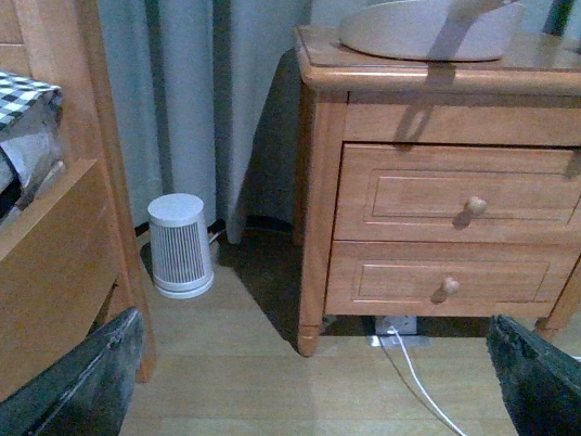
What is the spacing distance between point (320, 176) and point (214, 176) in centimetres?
47.5

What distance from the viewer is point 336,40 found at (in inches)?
27.39

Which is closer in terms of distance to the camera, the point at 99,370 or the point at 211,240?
the point at 99,370

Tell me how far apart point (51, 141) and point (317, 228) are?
35.9 centimetres

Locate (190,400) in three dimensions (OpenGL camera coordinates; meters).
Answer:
(-0.168, -0.306, -0.705)

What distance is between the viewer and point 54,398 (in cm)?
6.8

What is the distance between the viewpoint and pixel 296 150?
101.3 cm

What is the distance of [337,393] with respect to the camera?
726 millimetres

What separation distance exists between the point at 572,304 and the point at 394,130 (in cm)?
44.6

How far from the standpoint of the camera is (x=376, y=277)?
2.280 feet

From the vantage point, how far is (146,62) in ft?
2.94

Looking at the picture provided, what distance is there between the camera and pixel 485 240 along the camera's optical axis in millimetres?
656

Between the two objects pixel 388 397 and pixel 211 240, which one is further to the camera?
pixel 211 240

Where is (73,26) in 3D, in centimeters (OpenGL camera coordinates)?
(-21.9, 19.3, -43.3)

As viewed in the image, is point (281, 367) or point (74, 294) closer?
point (74, 294)

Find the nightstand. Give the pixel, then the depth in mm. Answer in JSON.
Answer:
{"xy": [450, 187], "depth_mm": 611}

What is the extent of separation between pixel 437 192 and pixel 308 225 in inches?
7.36

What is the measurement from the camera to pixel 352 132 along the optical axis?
570mm
